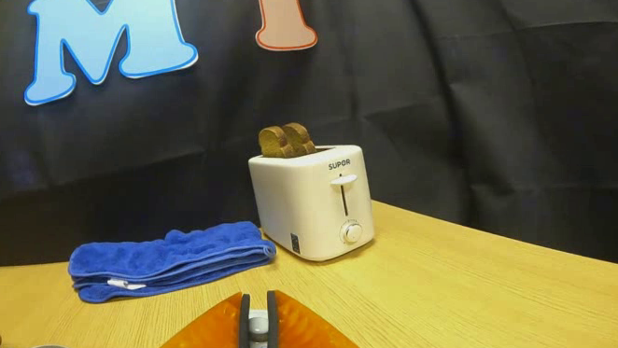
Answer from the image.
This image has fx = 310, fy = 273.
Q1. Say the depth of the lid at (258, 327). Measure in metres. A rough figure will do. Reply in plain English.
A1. Approximately 0.11m.

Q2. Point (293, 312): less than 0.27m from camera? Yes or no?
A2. Yes

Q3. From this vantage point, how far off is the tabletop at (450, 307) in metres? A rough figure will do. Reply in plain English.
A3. 0.24m.

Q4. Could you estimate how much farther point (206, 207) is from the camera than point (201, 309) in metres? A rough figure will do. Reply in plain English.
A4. It's 0.27m deeper.

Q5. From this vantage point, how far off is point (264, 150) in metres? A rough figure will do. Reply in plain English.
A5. About 0.51m.

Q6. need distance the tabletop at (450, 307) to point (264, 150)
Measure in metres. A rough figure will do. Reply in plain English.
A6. roughly 0.40m

